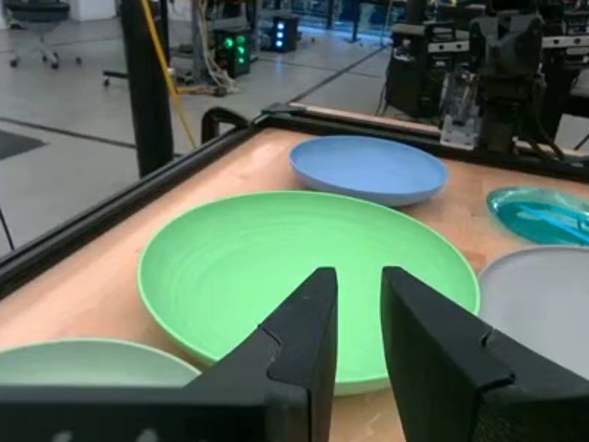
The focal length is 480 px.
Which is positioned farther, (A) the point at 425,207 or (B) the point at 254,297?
(A) the point at 425,207

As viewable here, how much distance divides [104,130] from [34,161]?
24.54 inches

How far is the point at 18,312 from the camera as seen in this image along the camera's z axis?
0.340 metres

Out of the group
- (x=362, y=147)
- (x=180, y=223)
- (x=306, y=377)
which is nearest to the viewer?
(x=306, y=377)

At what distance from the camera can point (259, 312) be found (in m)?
0.344

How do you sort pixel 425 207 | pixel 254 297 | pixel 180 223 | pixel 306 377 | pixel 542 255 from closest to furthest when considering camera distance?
pixel 306 377
pixel 254 297
pixel 180 223
pixel 542 255
pixel 425 207

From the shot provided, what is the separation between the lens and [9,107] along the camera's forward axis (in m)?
3.538

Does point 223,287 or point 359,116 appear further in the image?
point 359,116

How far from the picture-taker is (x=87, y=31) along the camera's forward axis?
18.852 feet

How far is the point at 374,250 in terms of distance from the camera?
42.4cm

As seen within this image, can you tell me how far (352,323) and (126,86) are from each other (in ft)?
14.488

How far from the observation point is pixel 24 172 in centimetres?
257.0

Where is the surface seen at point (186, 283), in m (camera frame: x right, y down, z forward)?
(-0.079, 0.046, 0.359)

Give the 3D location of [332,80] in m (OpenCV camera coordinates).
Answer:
(0.415, -1.512, 5.114)

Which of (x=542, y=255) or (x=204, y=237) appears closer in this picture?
(x=204, y=237)

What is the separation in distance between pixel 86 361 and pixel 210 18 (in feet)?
17.139

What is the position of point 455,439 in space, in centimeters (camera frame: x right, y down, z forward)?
(2.2, 2.9, 6.4)

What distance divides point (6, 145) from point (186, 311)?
3.069m

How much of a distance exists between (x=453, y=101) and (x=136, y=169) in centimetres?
226.0

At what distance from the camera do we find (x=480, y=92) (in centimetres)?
69.6

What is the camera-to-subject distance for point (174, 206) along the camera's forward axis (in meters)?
0.504

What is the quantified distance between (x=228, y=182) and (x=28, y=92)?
4016mm

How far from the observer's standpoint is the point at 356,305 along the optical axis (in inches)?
14.22
